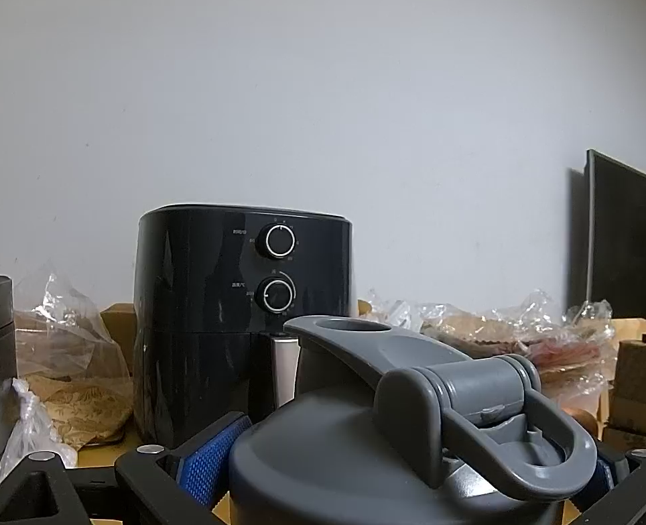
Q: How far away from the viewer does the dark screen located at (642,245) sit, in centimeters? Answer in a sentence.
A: The camera depth at the dark screen located at (642,245) is 152.3 cm.
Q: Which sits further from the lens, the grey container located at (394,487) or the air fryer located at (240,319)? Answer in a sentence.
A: Of the pair the air fryer located at (240,319) and the grey container located at (394,487), the one farther out is the air fryer.
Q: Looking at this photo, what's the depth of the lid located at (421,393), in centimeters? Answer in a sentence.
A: The estimated depth of the lid located at (421,393) from the camera is 9.1 cm.
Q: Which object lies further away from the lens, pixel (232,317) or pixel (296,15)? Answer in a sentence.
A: Seen from the camera, of pixel (232,317) and pixel (296,15) the further one is pixel (296,15).
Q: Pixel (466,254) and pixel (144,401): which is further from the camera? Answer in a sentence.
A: Between pixel (466,254) and pixel (144,401), the object deeper in the scene is pixel (466,254).
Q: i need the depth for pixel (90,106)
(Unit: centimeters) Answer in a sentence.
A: Relative to the camera, pixel (90,106) sits at a depth of 85.5 cm.
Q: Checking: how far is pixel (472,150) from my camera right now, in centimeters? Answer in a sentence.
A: The depth of pixel (472,150) is 127.0 cm.
